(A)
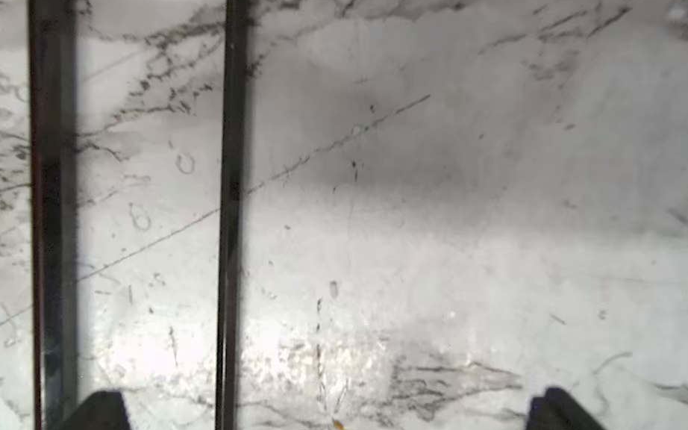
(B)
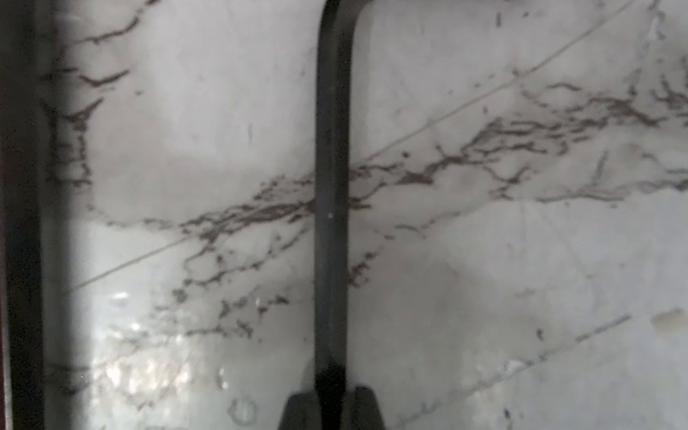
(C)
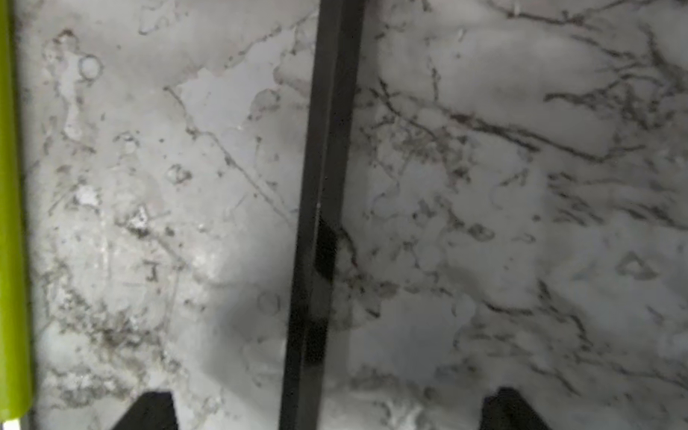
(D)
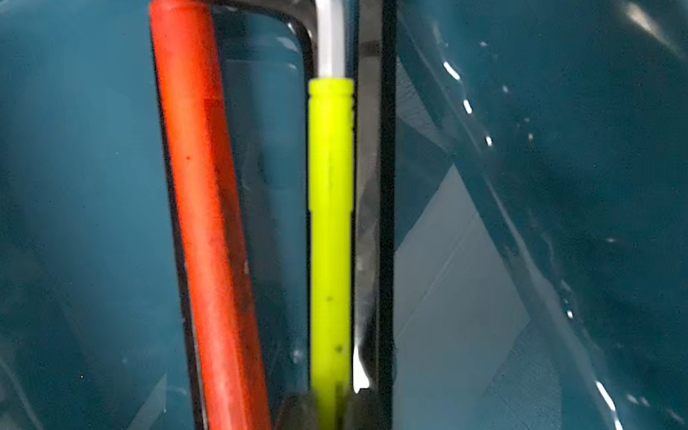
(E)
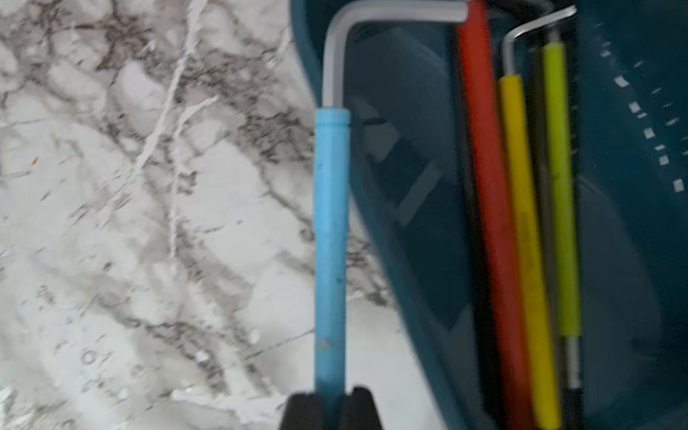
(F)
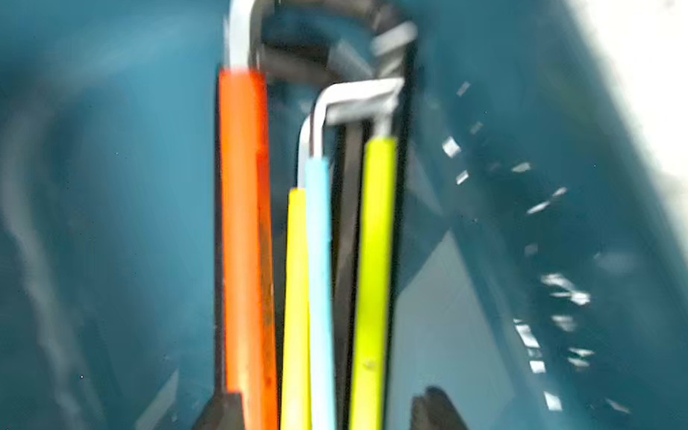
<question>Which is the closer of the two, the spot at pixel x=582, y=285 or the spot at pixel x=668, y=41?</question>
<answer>The spot at pixel x=582, y=285</answer>
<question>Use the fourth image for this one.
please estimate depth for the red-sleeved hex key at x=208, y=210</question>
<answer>About 4.2 inches</answer>
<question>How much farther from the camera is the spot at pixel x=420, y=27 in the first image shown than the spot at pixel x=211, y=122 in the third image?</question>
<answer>1.6 inches</answer>
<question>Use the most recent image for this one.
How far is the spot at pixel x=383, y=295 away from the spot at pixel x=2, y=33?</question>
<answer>About 4.9 inches</answer>
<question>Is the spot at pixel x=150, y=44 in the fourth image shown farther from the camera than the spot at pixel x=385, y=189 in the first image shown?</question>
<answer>No</answer>
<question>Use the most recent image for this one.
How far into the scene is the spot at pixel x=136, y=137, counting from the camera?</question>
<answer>About 6.2 inches</answer>
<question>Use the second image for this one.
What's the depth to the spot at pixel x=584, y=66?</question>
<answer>About 3.3 inches</answer>
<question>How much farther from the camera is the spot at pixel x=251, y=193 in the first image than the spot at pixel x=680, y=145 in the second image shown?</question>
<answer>2.5 inches</answer>
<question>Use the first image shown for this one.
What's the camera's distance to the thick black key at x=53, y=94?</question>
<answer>About 5.5 inches</answer>
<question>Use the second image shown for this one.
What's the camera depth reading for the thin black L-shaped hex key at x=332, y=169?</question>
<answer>About 3.3 inches</answer>
